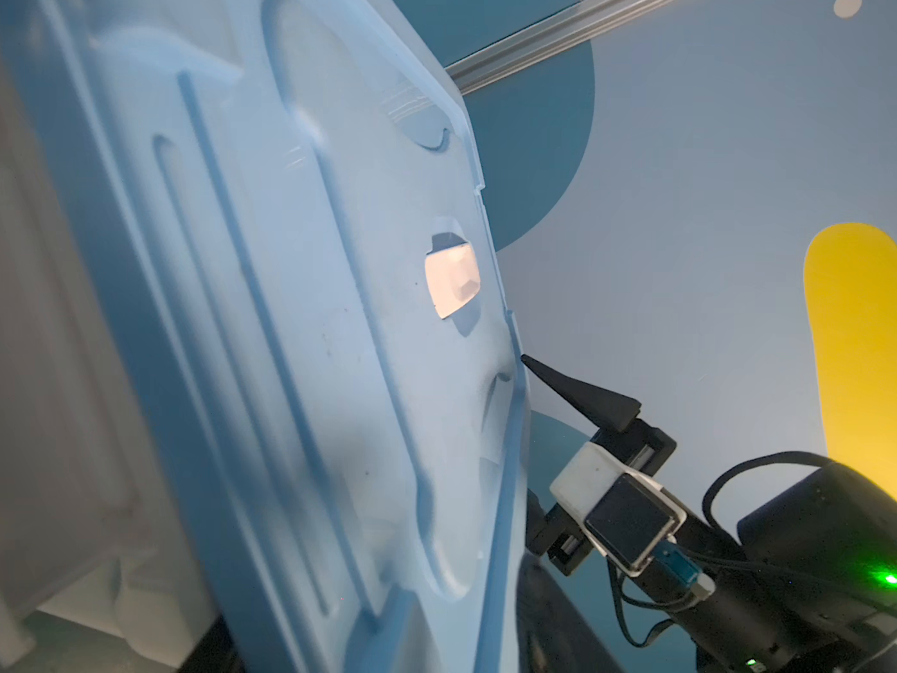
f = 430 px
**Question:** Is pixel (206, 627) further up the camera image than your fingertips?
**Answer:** no

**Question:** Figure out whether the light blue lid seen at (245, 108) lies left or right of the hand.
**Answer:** left

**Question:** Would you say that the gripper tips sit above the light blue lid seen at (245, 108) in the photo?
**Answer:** no

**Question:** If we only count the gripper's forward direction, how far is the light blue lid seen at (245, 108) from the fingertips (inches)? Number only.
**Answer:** 1.4

